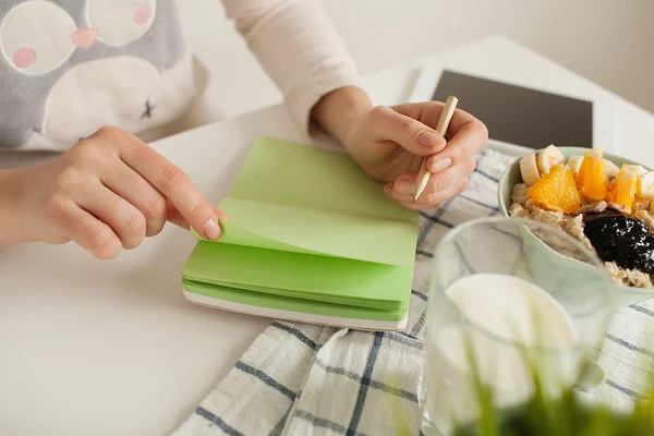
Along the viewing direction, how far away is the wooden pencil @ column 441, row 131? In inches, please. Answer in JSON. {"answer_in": 23.9}
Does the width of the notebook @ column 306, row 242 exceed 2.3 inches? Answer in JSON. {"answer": true}
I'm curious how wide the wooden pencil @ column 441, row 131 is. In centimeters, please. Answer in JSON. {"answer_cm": 0.6}
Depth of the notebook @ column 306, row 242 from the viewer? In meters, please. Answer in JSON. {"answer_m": 0.561}
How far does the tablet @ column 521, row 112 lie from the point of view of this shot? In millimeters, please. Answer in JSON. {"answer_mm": 760}
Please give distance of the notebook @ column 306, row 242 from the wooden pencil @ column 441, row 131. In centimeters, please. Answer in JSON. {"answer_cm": 12.1}
